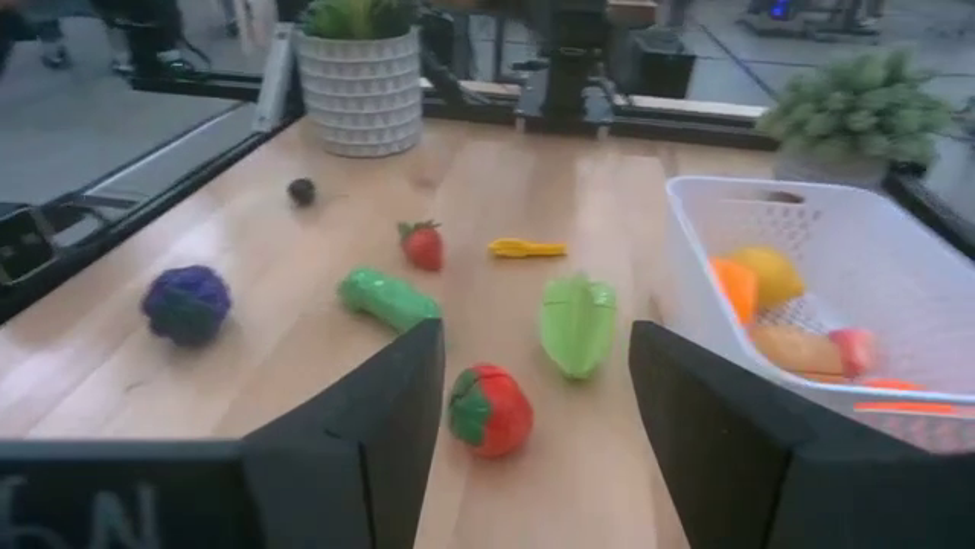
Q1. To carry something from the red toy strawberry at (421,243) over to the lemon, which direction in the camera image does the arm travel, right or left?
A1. Right.

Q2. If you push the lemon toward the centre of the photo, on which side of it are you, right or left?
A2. Right.

